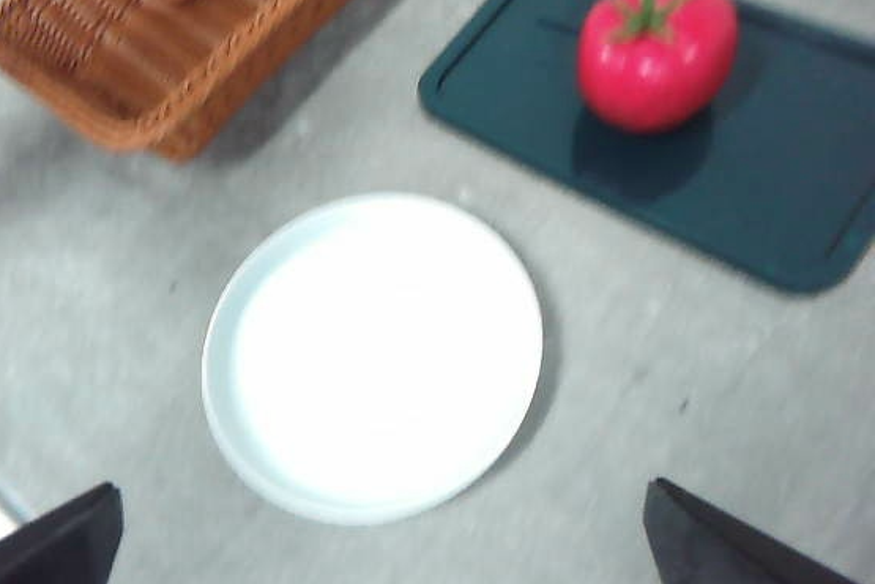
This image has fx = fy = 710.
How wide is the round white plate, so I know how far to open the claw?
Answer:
185 mm
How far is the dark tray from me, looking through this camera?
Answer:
380 mm
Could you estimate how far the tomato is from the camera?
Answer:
356 mm
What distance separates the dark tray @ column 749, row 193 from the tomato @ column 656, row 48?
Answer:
93 mm
